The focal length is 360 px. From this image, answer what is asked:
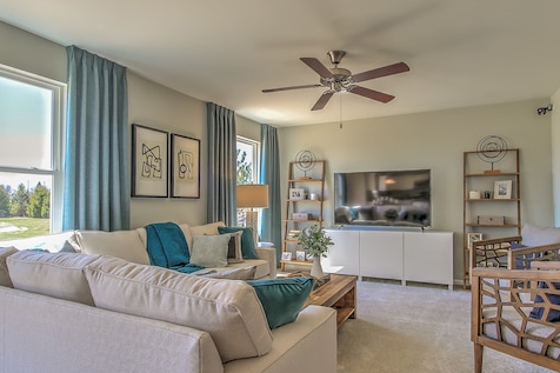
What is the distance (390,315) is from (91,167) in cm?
314

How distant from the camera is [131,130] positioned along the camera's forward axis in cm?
374

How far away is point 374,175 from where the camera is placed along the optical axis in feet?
17.7

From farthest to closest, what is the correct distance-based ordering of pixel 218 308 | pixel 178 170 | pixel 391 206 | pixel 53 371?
1. pixel 391 206
2. pixel 178 170
3. pixel 53 371
4. pixel 218 308

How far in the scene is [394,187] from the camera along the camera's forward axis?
5251 mm

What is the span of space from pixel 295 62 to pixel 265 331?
2723 millimetres

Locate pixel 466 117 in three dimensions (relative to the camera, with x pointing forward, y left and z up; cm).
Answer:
(502, -262, 97)

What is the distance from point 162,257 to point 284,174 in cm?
322

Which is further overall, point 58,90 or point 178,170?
point 178,170

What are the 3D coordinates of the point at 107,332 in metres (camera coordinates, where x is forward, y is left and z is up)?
(1.21, 0.58, -0.49)

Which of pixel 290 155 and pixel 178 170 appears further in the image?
pixel 290 155

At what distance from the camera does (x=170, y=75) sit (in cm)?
382

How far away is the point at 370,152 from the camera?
5.62 meters

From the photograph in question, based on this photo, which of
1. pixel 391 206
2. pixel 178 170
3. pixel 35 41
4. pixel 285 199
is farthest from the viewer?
pixel 285 199

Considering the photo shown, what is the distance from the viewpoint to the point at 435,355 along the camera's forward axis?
257 centimetres

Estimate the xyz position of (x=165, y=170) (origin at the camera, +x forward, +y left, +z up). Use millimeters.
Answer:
(4104, 1301, 183)

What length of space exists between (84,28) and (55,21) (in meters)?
0.18

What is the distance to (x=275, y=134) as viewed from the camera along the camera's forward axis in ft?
20.4

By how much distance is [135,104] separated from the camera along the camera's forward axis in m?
3.82

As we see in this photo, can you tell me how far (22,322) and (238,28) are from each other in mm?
2283

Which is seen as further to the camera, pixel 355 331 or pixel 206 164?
pixel 206 164

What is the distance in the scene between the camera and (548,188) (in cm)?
456

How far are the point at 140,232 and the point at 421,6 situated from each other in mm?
2969
